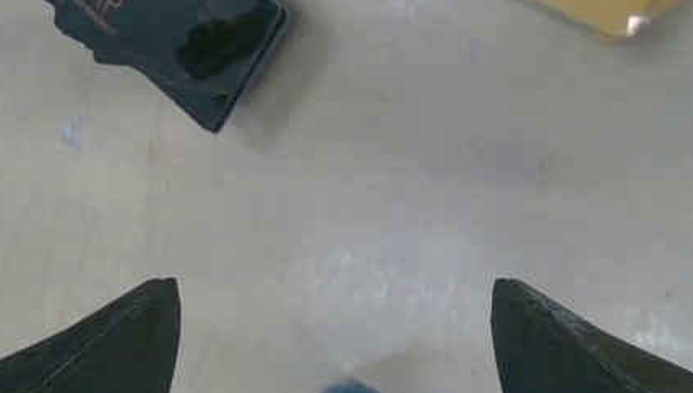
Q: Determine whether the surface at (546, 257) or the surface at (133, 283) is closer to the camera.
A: the surface at (546, 257)
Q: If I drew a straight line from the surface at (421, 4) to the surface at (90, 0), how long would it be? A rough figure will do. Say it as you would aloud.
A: thirteen centimetres
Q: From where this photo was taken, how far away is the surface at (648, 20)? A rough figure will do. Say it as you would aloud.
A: nineteen centimetres
